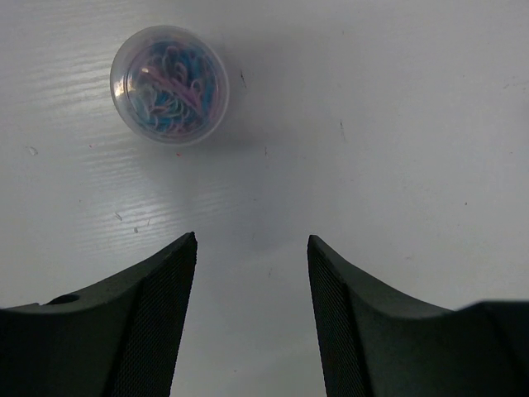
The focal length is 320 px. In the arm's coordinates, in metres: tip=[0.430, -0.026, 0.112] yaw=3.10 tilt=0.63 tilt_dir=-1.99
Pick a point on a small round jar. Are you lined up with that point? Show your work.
Small round jar: pixel (169, 84)
Going straight down, the gripper lands at: (221, 185)
Gap right in the picture ≈ -0.032 m
Gap up in the picture ≈ 0.069 m
Picture right, in the arm's axes = (cos(yaw), sin(yaw)) = (cos(3.10), sin(3.10)) = (-0.999, 0.042)
Picture up, in the arm's axes = (-sin(yaw), cos(yaw)) = (-0.042, -0.999)
Move = gap right × picture right + gap up × picture up = -0.032 × (-0.999, 0.042) + 0.069 × (-0.042, -0.999) = (0.029, -0.070) m
Target = tip + move = (0.430, -0.026) + (0.029, -0.070) = (0.459, -0.096) m
Length of the move = √(0.029² + (-0.070)²) = 0.076 m
Lined up (within 0.02 m)? 0.076 ≥ 0.02, so no
